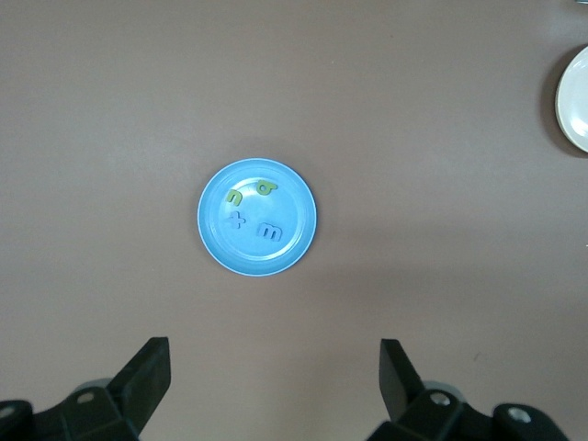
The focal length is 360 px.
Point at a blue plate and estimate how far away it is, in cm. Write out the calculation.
Location: (255, 207)
Edge pixels: (197, 217), (316, 217)
Size in the image = 316 - 197 = 119 px
Real size ~ 20.0 cm
Distance from the camera = focal length * real size / size in the image = 360 * 20.0 / 119 = 60.5 cm
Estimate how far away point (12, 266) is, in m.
0.614
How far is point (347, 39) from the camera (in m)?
0.598
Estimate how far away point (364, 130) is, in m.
0.617
